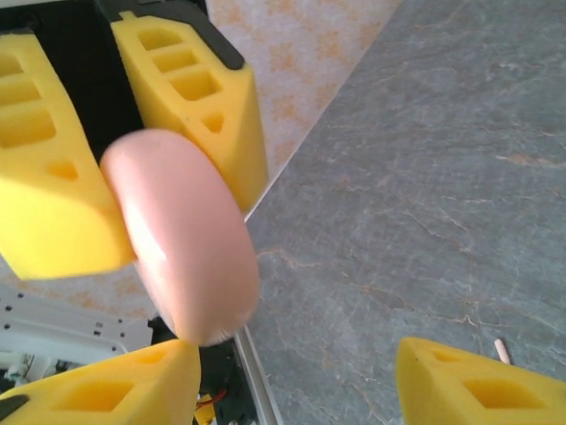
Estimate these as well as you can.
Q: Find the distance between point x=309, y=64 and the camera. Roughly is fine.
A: I'd say 0.72 m.
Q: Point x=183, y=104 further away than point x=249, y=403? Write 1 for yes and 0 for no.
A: 0
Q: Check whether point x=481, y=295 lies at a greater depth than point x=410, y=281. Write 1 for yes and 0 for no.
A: 0
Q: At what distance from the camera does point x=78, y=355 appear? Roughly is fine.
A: Looks like 0.45 m.
